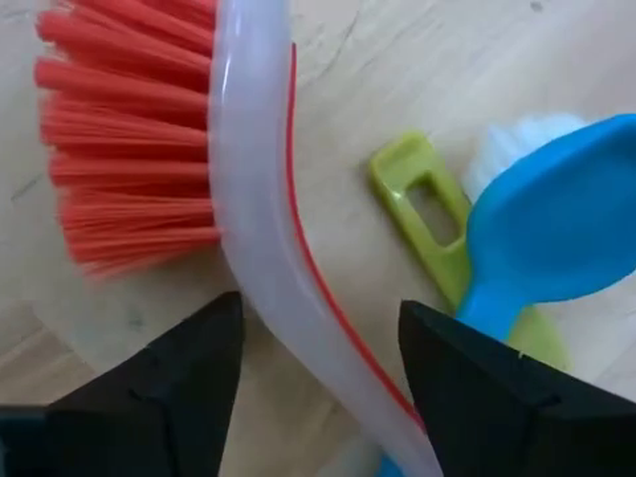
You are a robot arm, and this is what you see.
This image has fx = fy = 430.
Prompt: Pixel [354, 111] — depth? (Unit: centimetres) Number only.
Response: 11.3

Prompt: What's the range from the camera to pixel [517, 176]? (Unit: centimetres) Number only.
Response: 9.9

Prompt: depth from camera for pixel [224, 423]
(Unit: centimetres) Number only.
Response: 9.7

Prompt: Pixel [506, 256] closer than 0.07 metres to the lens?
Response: no

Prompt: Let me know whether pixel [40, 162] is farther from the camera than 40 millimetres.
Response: yes

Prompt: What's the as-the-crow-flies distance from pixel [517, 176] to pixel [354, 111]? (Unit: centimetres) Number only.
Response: 4.2

